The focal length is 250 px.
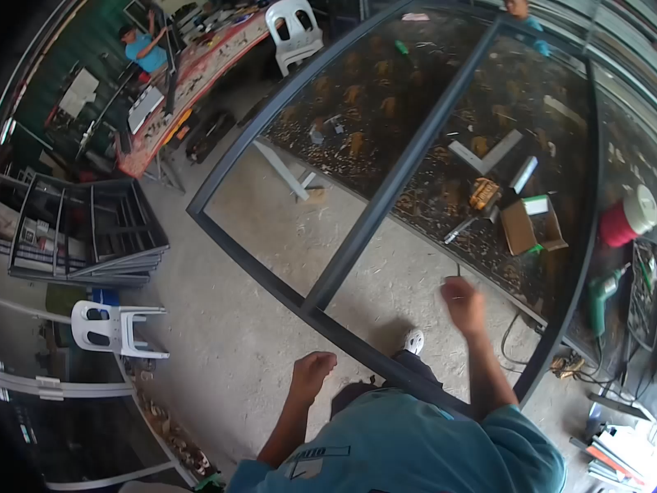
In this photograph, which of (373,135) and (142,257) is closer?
(373,135)

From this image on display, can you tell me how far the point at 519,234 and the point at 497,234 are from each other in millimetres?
63

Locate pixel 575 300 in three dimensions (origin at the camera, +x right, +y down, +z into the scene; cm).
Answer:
(58.7, 13.7, 37.9)

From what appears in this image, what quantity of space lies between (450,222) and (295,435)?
59.0 cm

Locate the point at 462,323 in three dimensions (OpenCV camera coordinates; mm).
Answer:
(234, 137, 388)

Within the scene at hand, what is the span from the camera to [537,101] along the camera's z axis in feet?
1.825

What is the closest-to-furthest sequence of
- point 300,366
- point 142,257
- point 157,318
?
point 300,366, point 157,318, point 142,257

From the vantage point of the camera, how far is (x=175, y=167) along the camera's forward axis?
2148mm

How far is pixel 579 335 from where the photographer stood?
382 mm

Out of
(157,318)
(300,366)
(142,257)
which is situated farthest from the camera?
(142,257)

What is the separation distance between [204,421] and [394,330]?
5.123ft

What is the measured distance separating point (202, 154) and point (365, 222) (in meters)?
1.979

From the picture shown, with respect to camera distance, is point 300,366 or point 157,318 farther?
point 157,318

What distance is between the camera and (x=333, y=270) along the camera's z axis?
1.985ft

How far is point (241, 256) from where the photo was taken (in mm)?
699

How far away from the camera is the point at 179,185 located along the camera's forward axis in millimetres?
1989

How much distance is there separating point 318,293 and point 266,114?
0.705 metres

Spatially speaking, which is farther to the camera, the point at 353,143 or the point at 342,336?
the point at 353,143

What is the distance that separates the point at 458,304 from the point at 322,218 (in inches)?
45.99

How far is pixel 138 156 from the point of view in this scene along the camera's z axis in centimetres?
138.6

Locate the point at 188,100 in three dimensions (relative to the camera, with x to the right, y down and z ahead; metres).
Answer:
(-1.063, -1.057, 1.428)

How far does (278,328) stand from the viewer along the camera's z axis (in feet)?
4.712

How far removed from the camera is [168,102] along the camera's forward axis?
1294 millimetres
